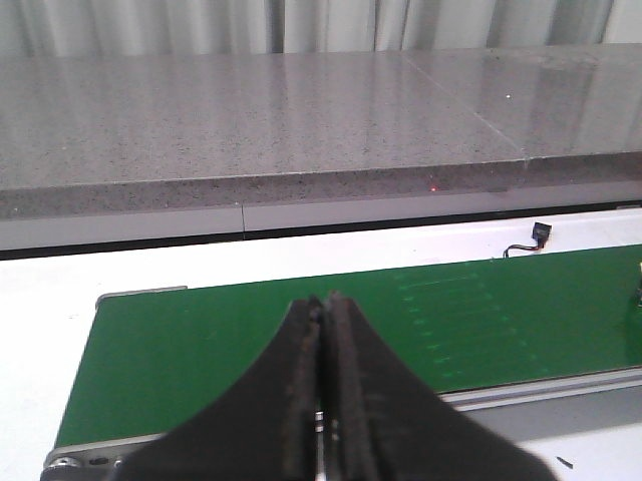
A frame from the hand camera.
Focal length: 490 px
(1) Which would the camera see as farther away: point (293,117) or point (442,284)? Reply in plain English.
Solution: Point (293,117), I'd say.
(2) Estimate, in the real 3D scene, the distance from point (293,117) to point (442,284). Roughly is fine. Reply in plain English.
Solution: About 16 inches.
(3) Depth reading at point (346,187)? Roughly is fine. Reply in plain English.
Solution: I'd estimate 25 inches.
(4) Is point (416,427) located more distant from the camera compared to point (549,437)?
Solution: no
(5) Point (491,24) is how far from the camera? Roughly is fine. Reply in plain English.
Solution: 49 inches.
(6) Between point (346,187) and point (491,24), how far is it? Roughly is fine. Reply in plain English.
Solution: My estimate is 34 inches.
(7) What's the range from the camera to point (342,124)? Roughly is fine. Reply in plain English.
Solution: Maybe 30 inches.
